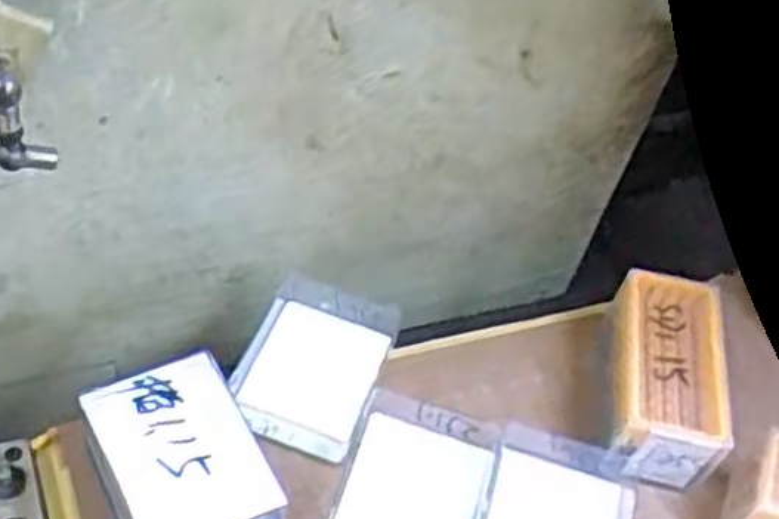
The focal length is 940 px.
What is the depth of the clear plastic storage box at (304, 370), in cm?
58.2
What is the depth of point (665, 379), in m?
0.551
